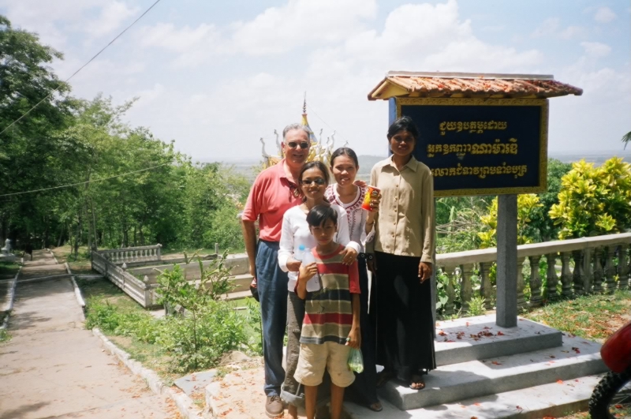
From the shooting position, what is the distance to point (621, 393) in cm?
327

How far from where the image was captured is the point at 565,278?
658cm

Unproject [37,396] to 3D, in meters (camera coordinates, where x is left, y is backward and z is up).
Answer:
(3.20, -5.86, -2.15)

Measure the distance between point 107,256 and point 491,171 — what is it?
817 inches

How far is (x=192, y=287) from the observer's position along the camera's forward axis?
6.43m

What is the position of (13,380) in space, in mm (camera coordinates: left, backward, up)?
(4057, -6820, -2296)

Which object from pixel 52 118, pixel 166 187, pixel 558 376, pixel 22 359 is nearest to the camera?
pixel 558 376

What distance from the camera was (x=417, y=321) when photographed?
11.5 feet

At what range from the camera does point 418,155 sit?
12.9 feet

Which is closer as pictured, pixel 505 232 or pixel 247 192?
pixel 505 232

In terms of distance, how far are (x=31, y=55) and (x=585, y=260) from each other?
20306mm

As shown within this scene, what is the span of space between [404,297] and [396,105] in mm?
1419

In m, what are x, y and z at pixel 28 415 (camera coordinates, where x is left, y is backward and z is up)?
(2.87, -5.07, -2.05)

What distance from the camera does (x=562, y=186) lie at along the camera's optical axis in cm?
793

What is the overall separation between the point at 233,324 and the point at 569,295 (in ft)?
14.2

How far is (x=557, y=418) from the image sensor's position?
3543 millimetres

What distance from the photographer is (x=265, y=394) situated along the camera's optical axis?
369 cm

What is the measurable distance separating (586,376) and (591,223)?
13.2 ft

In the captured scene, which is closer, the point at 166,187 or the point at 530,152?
the point at 530,152

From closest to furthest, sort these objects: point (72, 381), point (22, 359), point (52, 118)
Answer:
point (72, 381), point (22, 359), point (52, 118)

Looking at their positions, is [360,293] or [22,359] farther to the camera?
[22,359]

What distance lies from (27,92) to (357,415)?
20389 millimetres

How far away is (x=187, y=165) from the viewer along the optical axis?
36.4m
